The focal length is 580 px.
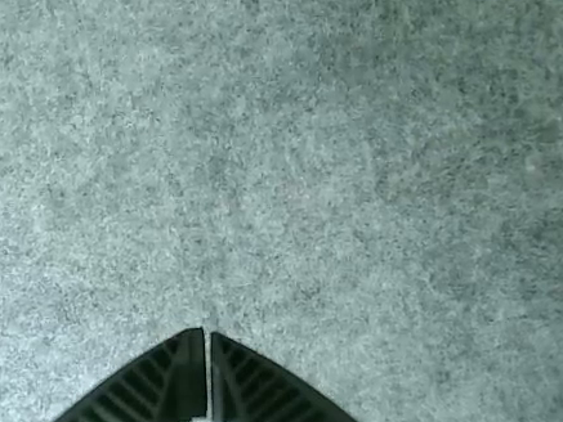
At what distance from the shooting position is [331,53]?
0.762 ft

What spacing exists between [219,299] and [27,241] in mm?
88

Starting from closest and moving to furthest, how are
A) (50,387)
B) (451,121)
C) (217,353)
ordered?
(217,353), (451,121), (50,387)

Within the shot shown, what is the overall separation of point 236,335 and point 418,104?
0.392 ft

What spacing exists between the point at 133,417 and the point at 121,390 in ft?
0.033

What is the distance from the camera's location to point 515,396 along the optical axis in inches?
9.63

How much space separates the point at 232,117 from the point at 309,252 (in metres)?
0.064

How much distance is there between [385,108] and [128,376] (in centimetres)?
15.9

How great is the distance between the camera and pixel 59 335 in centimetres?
25.2

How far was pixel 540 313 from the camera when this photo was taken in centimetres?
24.0

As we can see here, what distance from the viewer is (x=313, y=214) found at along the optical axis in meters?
0.240

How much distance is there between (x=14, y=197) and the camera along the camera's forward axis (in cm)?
24.5

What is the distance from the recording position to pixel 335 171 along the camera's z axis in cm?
23.7

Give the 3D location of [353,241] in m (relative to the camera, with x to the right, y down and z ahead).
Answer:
(0.029, 0.012, 0.240)

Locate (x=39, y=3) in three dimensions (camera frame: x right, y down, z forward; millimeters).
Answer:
(-98, -84, 236)

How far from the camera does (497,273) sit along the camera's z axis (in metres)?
0.239

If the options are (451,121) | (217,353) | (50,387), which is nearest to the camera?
(217,353)

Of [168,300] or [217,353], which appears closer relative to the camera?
[217,353]

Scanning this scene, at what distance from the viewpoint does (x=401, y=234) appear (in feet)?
0.785

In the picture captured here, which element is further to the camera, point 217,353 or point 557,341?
point 557,341

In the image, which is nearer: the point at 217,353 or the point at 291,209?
the point at 217,353

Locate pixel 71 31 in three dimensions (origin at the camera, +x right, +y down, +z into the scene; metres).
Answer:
(-0.085, -0.073, 0.236)
